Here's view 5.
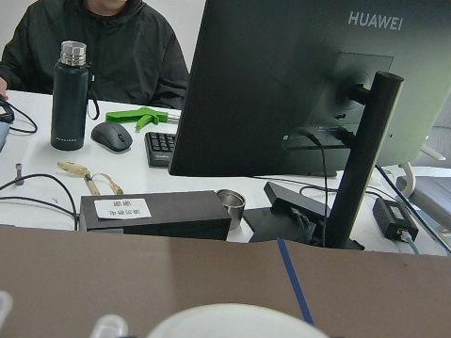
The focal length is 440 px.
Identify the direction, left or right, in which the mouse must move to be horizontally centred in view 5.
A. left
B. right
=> B.
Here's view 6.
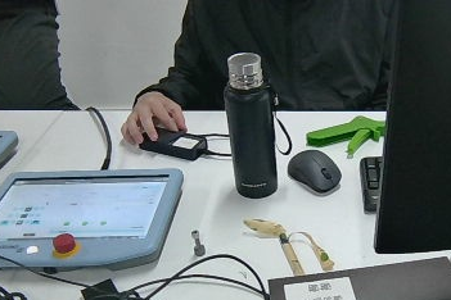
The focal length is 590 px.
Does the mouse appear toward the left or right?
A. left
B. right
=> B.
